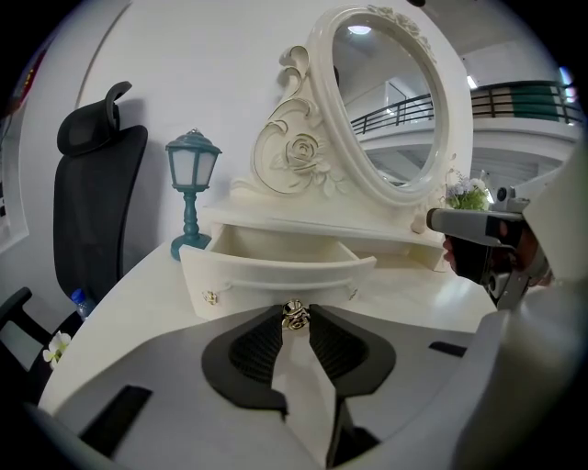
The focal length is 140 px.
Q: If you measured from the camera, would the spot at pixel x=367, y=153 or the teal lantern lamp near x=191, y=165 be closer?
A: teal lantern lamp near x=191, y=165
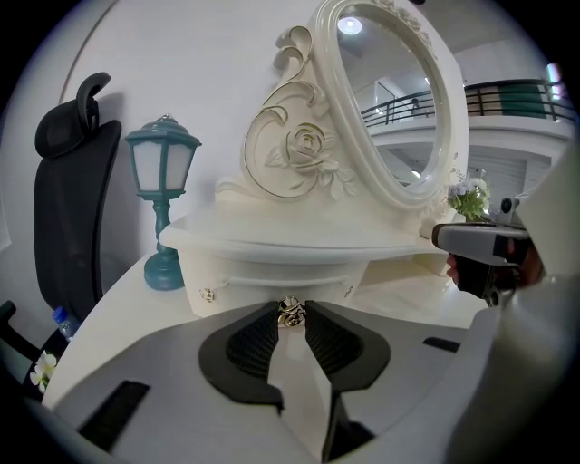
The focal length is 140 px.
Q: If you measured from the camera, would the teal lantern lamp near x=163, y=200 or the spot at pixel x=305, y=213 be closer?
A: teal lantern lamp near x=163, y=200
